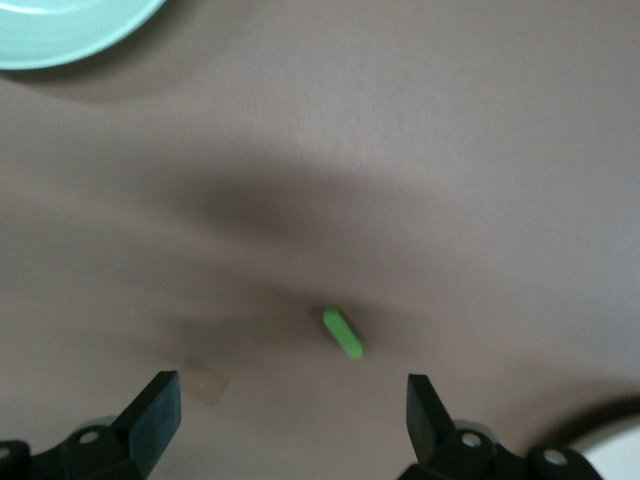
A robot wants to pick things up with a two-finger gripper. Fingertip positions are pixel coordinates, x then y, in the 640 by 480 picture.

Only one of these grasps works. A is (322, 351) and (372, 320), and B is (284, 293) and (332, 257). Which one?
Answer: A

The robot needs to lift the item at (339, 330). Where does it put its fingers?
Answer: [[321, 346], [365, 315]]

